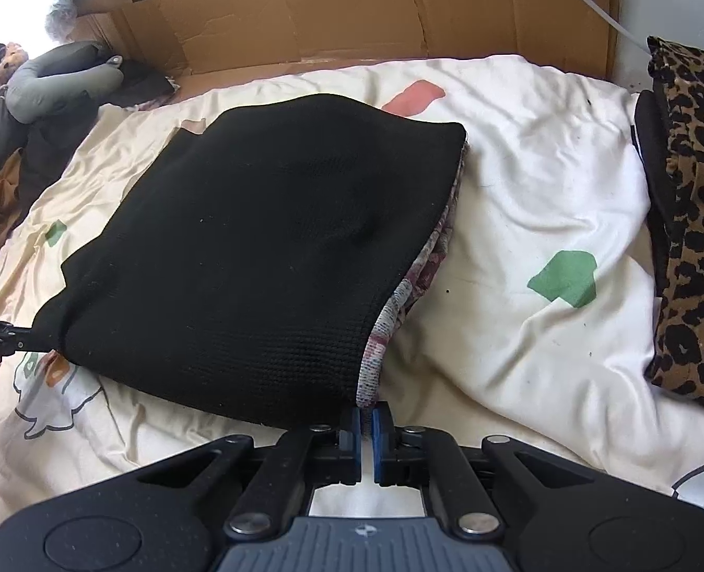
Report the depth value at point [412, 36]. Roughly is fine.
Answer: around 17 in
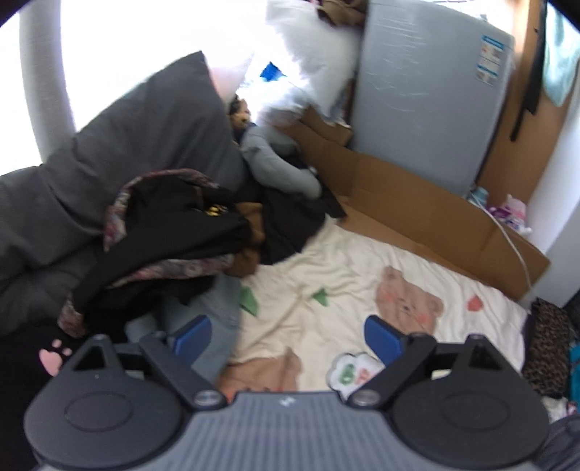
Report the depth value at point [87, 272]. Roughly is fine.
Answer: around 17 in
